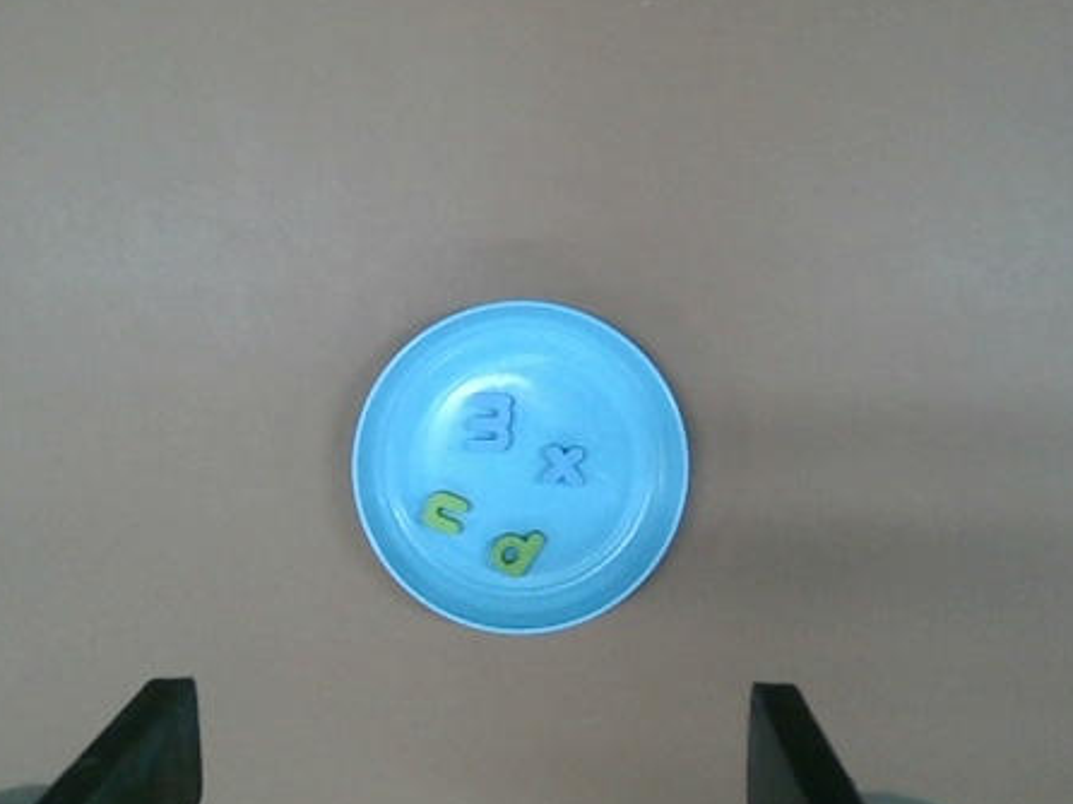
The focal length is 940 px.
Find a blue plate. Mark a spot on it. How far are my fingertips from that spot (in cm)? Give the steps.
Where the fingertips would meet: at (473, 736), depth ≈ 16.4 cm
Blue plate: at (520, 456), depth ≈ 57.6 cm
Ahead = object depth − fingertip depth = 57.6 − 16.4 = 41.2 cm
Right of the fingertips ≈ 0.3 cm
Down from the fingertips ≈ -1.8 cm
Distance = √(ahead² + right² + down²) = √(41.2² + 0.3² + (-1.8)²) = 41.2 cm
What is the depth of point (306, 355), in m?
0.575
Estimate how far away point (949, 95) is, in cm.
57.1
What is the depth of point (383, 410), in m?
0.562
